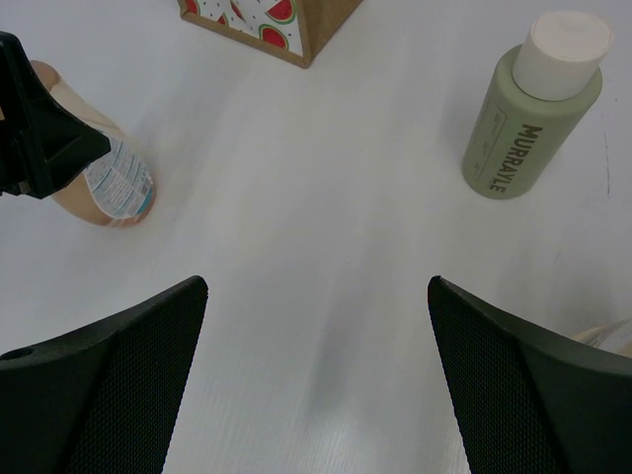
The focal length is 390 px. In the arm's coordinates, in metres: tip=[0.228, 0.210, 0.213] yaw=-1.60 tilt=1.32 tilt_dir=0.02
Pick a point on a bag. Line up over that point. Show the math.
Bag: at (290, 30)
Where the gripper would land: (362, 355)
Gap right in the picture ≈ -0.060 m
Gap up in the picture ≈ 0.350 m
Picture right, in the arm's axes = (cos(yaw), sin(yaw)) = (cos(-1.60), sin(-1.60)) = (-0.029, -1.000)
Picture up, in the arm's axes = (-sin(yaw), cos(yaw)) = (1.000, -0.029)
Move = gap right × picture right + gap up × picture up = -0.060 × (-0.029, -1.000) + 0.350 × (1.000, -0.029) = (0.352, 0.050) m
Goal = tip + move = (0.228, 0.210) + (0.352, 0.050) = (0.580, 0.260) m
Length of the move = √(0.352² + 0.050²) = 0.356 m
Lined up to begin with (within 0.02 m)? 0.356 ≥ 0.02, so no
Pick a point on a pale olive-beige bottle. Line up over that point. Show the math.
Pale olive-beige bottle: at (545, 84)
Where the gripper would land: (362, 355)
Gap right in the picture ≈ 0.138 m
Gap up in the picture ≈ 0.147 m
Picture right, in the arm's axes = (cos(yaw), sin(yaw)) = (cos(-1.60), sin(-1.60)) = (-0.029, -1.000)
Picture up, in the arm's axes = (-sin(yaw), cos(yaw)) = (1.000, -0.029)
Move = gap right × picture right + gap up × picture up = 0.138 × (-0.029, -1.000) + 0.147 × (1.000, -0.029) = (0.143, -0.142) m
Goal = tip + move = (0.228, 0.210) + (0.143, -0.142) = (0.371, 0.068) m
Length of the move = √(0.143² + (-0.142)²) = 0.202 m
Lined up to begin with (within 0.02 m)? 0.202 ≥ 0.02, so no
